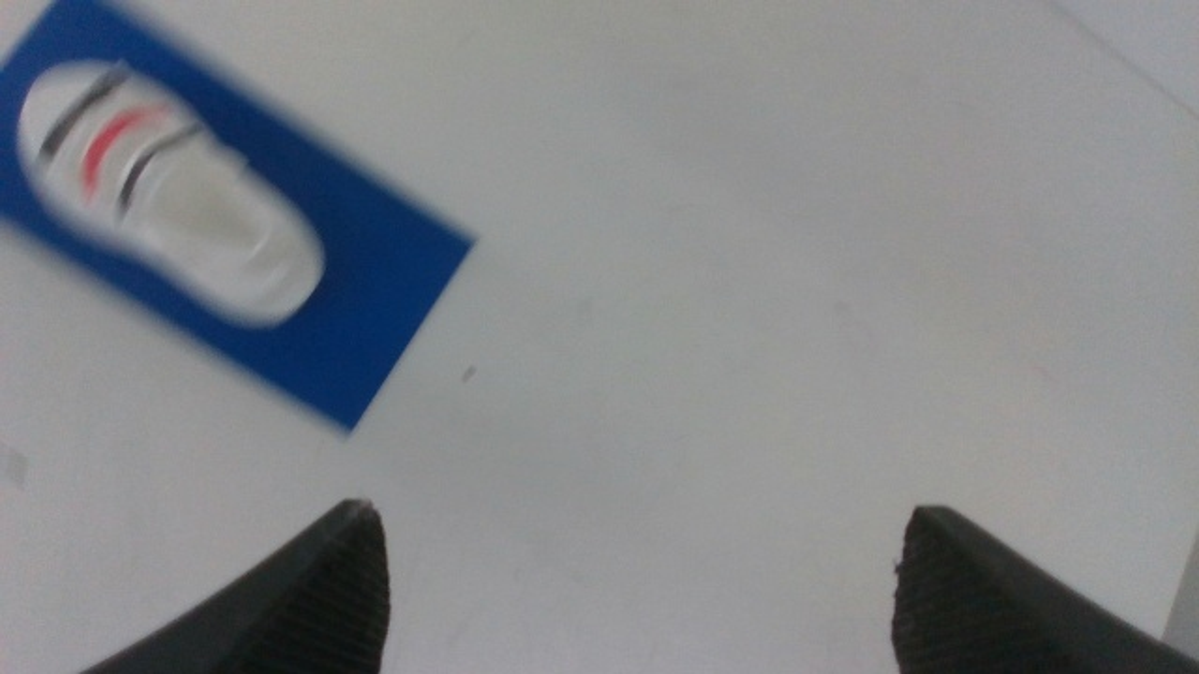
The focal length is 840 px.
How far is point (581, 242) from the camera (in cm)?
39.5
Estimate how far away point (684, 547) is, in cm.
38.1
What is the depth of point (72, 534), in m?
0.328
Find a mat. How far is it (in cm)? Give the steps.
Pixel: (366, 281)
Edges: (141, 302), (265, 111)
Size in the image = sqrt((265 - 141)**2 + (302 - 111)**2) = 228 px
Actual size ~ 9.8 cm
Distance from the camera = focal length * actual size / size in the image = 840 * 9.8 / 228 = 36.1 cm
